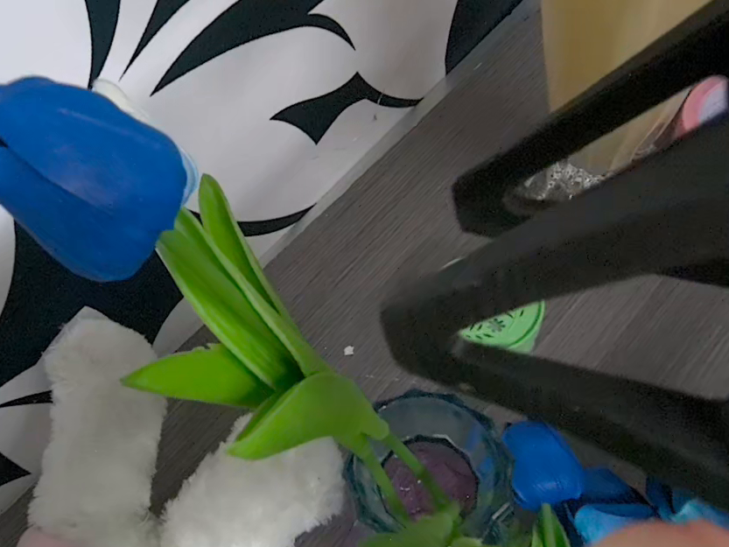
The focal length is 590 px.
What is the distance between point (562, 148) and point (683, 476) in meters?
0.08

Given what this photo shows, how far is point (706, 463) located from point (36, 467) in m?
0.44

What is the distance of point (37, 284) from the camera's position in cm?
34.9

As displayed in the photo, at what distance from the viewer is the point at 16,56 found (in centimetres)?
29.2

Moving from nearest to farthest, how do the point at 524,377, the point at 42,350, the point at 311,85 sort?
the point at 524,377 → the point at 42,350 → the point at 311,85

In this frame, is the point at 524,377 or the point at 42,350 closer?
the point at 524,377

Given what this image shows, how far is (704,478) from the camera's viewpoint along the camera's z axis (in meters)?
0.11

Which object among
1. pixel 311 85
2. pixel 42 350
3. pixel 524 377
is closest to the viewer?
pixel 524 377

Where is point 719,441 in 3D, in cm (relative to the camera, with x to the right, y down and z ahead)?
(5.6, 2.6, 10.9)

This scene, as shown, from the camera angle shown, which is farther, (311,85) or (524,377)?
(311,85)

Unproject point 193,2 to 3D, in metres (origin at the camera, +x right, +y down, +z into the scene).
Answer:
(-0.110, -0.158, 0.366)

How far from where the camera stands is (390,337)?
13.3 centimetres

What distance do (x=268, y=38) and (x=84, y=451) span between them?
292mm

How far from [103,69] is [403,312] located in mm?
290

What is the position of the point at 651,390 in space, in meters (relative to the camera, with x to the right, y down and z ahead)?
(0.048, 0.020, 0.116)

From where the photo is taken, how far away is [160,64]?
364 mm

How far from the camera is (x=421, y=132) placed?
1.780 feet

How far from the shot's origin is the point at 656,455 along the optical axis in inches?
4.37

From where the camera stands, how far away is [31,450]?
39.2 cm

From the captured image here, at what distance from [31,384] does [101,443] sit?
0.434ft

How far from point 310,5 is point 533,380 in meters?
0.39

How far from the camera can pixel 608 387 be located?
117 millimetres
